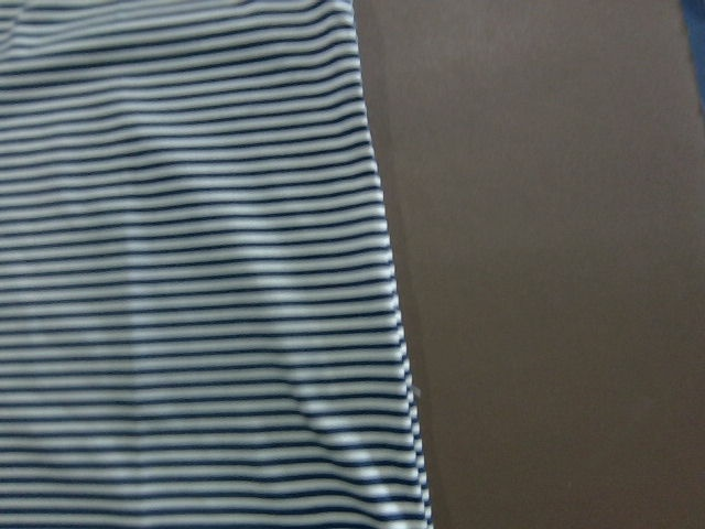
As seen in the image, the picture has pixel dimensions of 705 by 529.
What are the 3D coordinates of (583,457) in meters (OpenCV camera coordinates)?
(0.087, 0.074, 0.193)

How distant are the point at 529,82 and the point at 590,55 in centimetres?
2.7

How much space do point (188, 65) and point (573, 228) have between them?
0.18m

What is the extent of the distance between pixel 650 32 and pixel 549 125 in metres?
0.06

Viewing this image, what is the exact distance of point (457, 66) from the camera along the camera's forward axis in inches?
8.44

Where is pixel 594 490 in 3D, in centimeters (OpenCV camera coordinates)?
(9.0, 8.6, 19.1)

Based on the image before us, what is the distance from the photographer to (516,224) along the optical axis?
0.673 ft

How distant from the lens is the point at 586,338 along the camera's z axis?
198 mm

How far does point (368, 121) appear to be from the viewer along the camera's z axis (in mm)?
215

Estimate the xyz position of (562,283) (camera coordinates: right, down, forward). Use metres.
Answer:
(0.082, 0.008, 0.201)

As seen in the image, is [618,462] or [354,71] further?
[354,71]

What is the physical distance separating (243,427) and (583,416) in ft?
0.44

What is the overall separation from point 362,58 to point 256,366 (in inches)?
5.44

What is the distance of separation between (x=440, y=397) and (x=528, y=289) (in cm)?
5.5

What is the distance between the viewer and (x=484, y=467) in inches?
7.71

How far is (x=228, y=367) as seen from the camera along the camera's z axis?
215 millimetres

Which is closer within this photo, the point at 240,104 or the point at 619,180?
the point at 619,180

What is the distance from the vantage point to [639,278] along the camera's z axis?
0.651 ft

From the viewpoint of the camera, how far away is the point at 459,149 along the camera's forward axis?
8.29 inches

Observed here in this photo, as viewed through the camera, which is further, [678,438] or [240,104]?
[240,104]

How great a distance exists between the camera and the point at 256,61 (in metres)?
0.23
